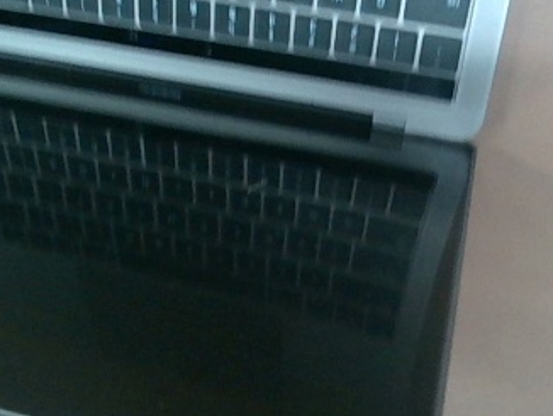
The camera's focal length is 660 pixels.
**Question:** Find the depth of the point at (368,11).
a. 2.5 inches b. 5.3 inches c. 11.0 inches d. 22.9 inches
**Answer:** c

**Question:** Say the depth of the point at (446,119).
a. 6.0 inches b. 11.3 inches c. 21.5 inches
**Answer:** b

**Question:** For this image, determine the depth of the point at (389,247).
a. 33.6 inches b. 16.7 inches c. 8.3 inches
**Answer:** c

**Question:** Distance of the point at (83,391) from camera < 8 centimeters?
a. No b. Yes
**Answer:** a

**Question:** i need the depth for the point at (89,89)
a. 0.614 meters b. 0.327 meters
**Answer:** b

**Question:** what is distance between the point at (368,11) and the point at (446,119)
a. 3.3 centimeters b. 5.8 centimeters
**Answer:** b

